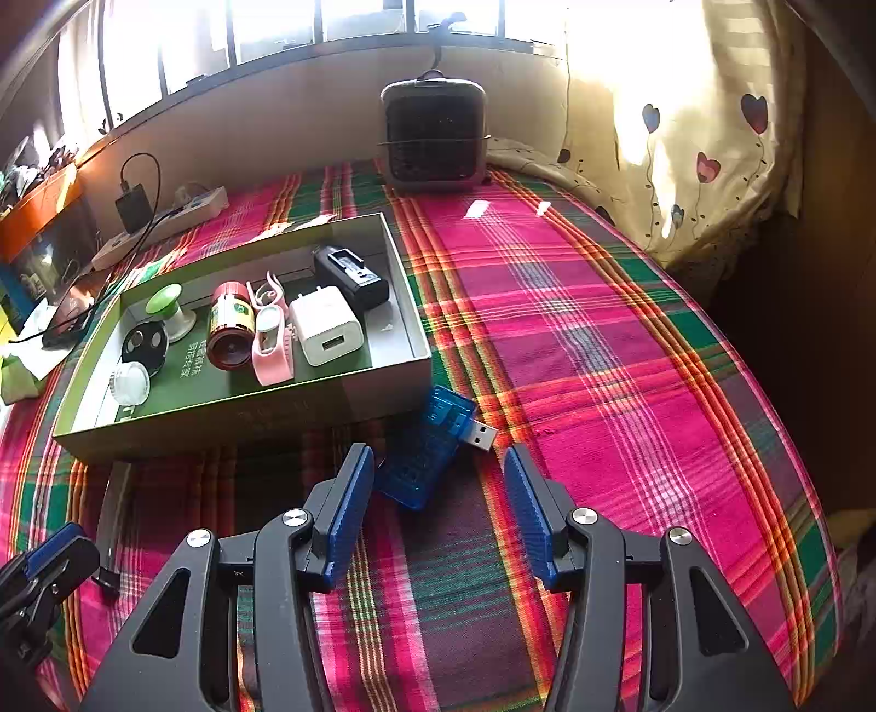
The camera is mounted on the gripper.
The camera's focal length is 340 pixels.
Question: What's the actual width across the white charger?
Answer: Probably around 0.032 meters.

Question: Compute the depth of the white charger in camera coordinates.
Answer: I'd say 0.168 meters.

